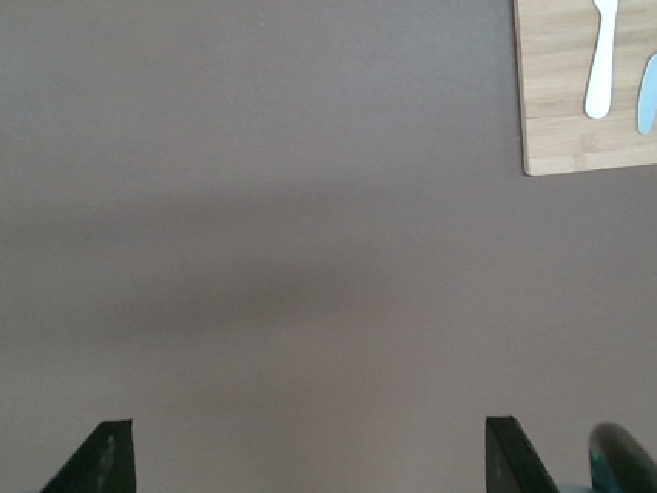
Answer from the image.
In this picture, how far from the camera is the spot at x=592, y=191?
The spot at x=592, y=191 sits about 577 mm away.
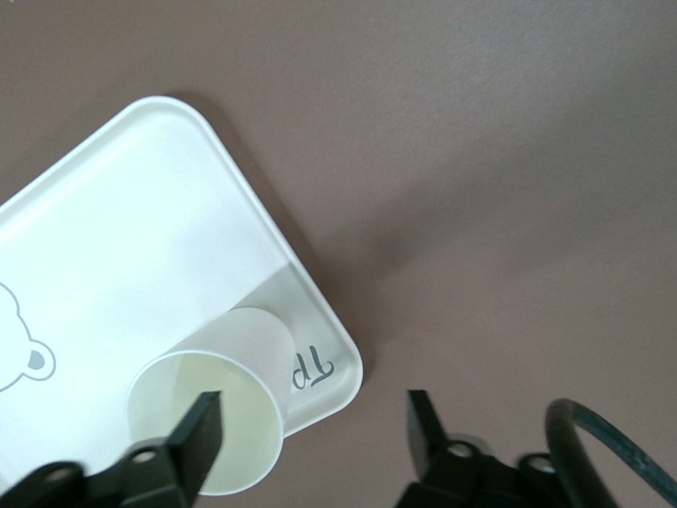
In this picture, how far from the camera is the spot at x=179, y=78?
The spot at x=179, y=78 sits about 235 mm away.
